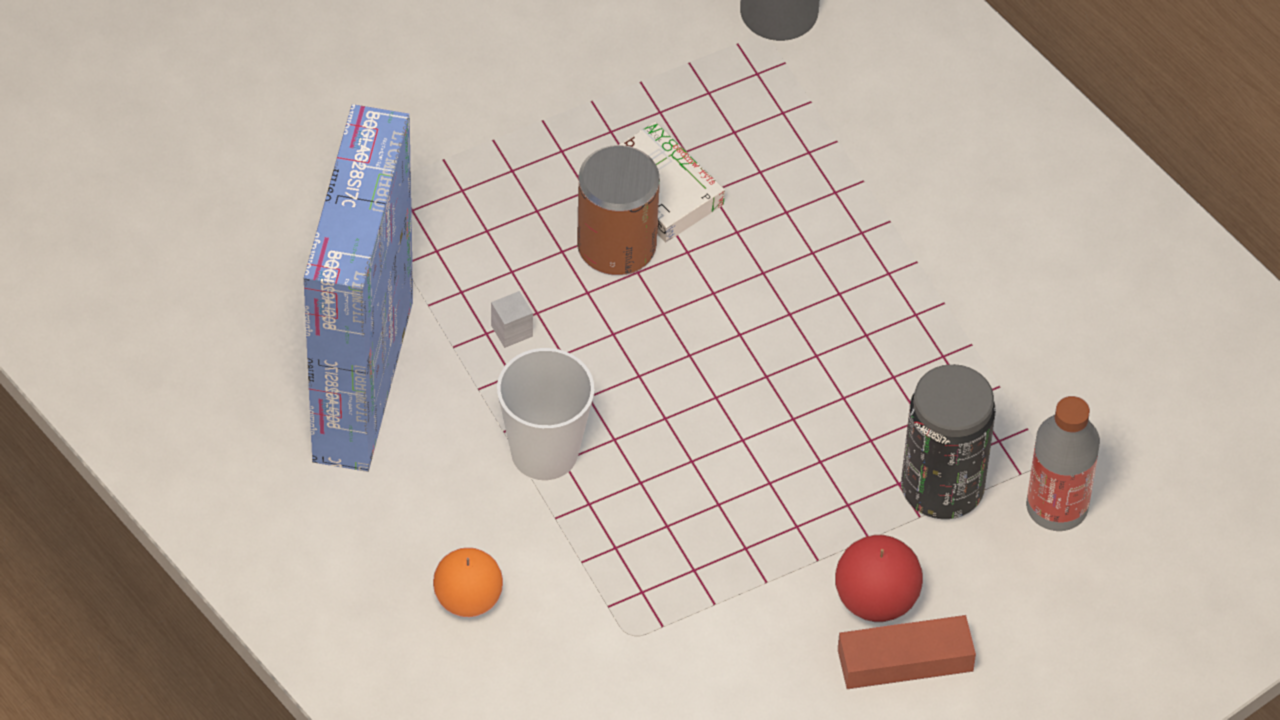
Operator: How far does the jar at [948, 442] lie from the point of view of this shot?
a) 466 centimetres b) 946 centimetres
Robot: a)
Operator: Judge whether point [347, 428] lies more than 200 centimetres away from the camera.
a) Yes b) No
Robot: a)
Operator: what depth is the box at [359, 287] at
a) 112 centimetres b) 225 centimetres c) 454 centimetres d) 56 centimetres
Robot: c)
